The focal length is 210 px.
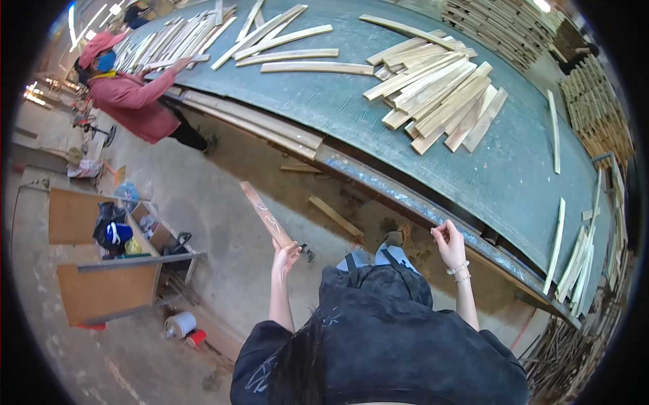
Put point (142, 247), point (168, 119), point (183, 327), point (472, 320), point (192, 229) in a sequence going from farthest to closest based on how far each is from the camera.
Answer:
point (192, 229), point (183, 327), point (142, 247), point (168, 119), point (472, 320)

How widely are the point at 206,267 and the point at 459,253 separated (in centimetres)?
165.3

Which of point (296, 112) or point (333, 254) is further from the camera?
point (333, 254)

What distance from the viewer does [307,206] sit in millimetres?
1352

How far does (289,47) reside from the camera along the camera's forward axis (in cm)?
65.8

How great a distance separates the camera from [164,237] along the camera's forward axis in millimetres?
1314

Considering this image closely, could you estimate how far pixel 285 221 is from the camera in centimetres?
136.4

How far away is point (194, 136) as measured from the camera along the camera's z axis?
129.0cm

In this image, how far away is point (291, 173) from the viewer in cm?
138.9

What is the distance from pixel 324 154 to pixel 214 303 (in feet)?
4.811

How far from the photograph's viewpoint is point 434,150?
54.2 centimetres

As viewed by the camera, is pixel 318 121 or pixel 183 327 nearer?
pixel 318 121

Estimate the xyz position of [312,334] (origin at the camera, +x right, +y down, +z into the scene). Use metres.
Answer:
(-0.014, 0.150, 0.206)

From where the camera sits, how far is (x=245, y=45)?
66.2 cm

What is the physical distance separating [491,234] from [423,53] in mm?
659

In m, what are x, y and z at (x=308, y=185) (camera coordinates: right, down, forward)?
(-0.105, -0.124, 1.354)

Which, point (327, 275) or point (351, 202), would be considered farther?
point (351, 202)

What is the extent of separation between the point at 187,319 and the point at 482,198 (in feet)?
6.280

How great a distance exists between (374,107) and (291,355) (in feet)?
2.126

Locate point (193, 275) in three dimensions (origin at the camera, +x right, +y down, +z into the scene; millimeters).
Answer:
(-1079, 585, 1394)

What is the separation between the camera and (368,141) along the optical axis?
0.551m

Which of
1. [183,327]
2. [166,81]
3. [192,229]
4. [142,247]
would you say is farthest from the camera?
[192,229]

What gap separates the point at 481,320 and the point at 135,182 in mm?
3644
